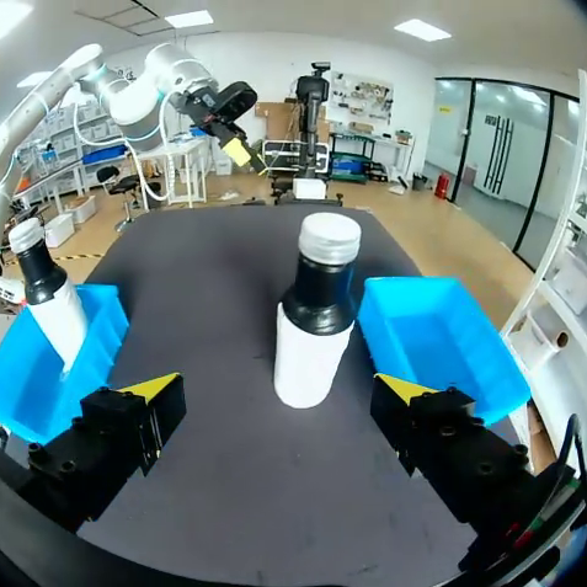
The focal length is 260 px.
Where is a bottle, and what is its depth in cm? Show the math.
Pixel: (316, 310)
Opposite edges: (278, 308), (354, 313)
Apparent span = √((354 − 278)² + (313 − 308)²) = 76 px
True span ≈ 5.9 cm
Depth = focal length × true span / apparent span = 260 × 5.9 / 76 = 20.2 cm
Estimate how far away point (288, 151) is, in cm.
327.3
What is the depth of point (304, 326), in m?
0.189
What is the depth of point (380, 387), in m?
0.102
